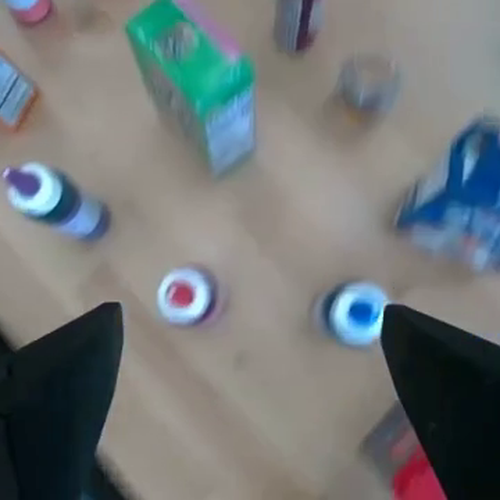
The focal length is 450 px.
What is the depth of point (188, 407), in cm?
33.0
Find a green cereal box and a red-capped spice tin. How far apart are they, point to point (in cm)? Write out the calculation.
Green cereal box: pixel (196, 70), depth ≈ 23.6 cm
Red-capped spice tin: pixel (190, 293), depth ≈ 24.3 cm
Gap in the image plane ≈ 11.7 cm
Depth gap = 24.3 - 23.6 = 0.7 cm
Distance = sqrt(gap in the image plane^2 + depth gap^2) = sqrt(11.7^2 + 0.7^2) = 11.7 cm
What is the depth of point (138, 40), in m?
0.25
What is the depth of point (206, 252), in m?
0.35
